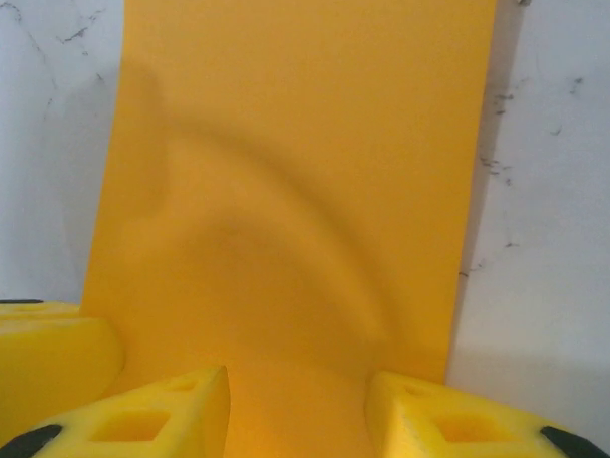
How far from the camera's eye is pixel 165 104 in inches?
4.32

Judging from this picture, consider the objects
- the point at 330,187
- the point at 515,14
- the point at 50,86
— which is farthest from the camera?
the point at 50,86

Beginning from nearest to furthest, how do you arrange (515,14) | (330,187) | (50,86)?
(515,14) → (330,187) → (50,86)

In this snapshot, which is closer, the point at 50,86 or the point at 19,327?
the point at 19,327

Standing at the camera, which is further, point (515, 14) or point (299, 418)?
point (299, 418)

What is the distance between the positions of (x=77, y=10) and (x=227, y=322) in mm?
108

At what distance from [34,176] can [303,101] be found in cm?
12.6

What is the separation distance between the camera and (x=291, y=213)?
94 mm

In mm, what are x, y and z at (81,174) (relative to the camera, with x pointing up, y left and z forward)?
(19, 79, 138)

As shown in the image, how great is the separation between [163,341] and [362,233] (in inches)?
3.10

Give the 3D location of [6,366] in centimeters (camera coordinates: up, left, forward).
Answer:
(-2.9, 6.3, 8.1)

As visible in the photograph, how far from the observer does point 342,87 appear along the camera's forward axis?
83 millimetres

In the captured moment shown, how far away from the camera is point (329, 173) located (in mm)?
88

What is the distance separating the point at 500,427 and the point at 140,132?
11.4cm

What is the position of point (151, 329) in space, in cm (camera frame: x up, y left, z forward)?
(-3.3, 5.0, 12.7)

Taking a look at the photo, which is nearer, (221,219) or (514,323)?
(514,323)

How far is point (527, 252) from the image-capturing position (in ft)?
0.233

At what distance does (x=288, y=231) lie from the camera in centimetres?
9.6

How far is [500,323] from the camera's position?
0.075 metres

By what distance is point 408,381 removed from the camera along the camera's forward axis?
8.1 centimetres

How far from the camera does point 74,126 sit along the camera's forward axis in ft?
0.442

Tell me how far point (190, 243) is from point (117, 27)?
0.067 metres
